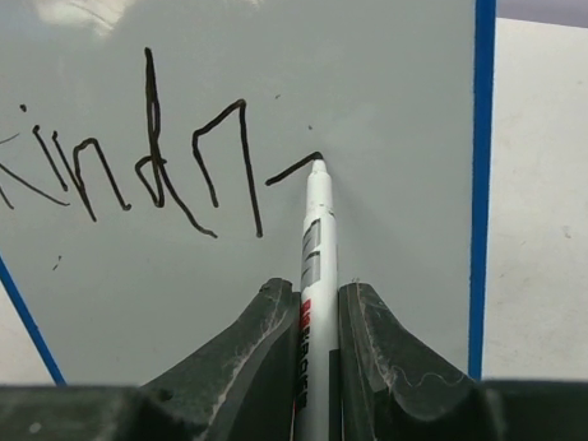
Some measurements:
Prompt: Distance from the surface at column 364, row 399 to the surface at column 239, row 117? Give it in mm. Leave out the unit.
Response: 133

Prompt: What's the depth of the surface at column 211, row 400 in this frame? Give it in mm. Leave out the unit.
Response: 71

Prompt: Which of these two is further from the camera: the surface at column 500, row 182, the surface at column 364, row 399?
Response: surface at column 500, row 182

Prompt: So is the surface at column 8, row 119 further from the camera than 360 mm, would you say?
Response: no

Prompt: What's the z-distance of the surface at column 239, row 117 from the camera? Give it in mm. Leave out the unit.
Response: 192

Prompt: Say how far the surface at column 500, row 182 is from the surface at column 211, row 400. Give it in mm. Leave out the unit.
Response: 409

